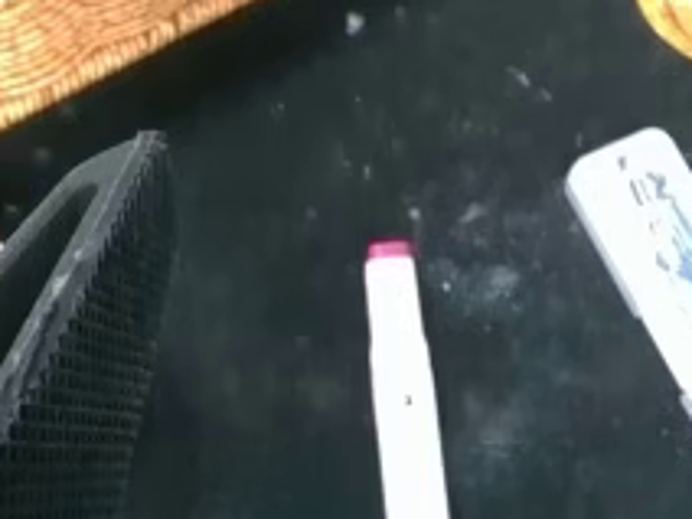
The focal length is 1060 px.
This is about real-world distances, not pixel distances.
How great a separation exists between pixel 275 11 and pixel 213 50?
24 mm

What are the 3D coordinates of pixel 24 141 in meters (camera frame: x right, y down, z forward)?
(-0.092, -0.035, 0.318)

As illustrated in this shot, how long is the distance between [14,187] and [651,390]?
0.194 m

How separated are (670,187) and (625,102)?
0.037 meters

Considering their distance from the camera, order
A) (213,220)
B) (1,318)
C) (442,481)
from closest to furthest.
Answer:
(1,318) < (442,481) < (213,220)

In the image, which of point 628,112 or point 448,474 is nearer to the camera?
point 448,474

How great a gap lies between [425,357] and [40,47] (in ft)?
0.440

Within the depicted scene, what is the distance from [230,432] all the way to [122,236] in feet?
0.652

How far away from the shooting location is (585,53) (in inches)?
13.37

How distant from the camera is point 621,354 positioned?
311 mm

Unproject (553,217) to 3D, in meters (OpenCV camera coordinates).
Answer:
(0.065, -0.013, 0.322)

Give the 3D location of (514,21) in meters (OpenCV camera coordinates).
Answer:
(0.056, -0.079, 0.341)

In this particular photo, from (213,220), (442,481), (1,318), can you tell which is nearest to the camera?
(1,318)

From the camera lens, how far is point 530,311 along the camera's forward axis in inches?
12.31

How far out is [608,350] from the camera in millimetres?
311

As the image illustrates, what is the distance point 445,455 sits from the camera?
299mm

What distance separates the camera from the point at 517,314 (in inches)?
12.31

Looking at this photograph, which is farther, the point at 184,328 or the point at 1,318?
the point at 184,328

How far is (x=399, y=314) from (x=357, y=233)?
0.106 ft

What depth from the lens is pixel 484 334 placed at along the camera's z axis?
0.310 metres

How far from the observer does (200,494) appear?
29.3 cm

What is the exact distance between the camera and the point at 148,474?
0.294 meters

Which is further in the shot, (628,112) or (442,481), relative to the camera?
(628,112)
